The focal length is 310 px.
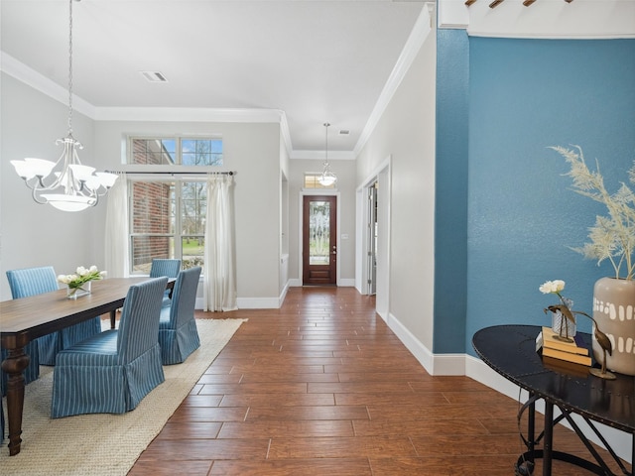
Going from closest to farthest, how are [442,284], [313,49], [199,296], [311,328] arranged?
[442,284] < [313,49] < [311,328] < [199,296]

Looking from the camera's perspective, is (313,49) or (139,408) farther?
(313,49)

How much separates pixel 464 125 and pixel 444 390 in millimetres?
2220

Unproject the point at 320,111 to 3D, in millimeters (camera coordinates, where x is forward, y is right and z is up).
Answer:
(4965, 56, 2035)

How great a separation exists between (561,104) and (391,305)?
2709 millimetres

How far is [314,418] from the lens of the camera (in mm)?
2139

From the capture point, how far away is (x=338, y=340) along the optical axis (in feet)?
12.1

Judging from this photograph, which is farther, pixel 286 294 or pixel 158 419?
pixel 286 294

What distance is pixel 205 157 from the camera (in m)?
5.25

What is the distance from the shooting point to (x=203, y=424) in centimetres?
207

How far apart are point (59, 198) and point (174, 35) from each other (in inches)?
76.7

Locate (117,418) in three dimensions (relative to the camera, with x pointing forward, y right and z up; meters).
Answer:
(2.11, -1.36, -1.24)

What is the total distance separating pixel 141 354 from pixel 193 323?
1.05 metres

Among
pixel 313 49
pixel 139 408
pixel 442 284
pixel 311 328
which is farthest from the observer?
pixel 311 328

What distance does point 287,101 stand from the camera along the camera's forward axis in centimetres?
461

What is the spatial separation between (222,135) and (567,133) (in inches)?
177

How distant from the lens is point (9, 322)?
190 cm

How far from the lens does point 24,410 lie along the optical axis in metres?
2.22

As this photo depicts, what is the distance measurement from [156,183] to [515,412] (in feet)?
18.2

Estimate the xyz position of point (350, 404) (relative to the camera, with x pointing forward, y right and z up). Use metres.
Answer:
(2.32, 0.25, -1.25)

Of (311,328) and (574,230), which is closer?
(574,230)

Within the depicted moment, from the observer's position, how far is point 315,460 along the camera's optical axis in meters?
1.75

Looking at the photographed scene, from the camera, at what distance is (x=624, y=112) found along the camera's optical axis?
240 centimetres
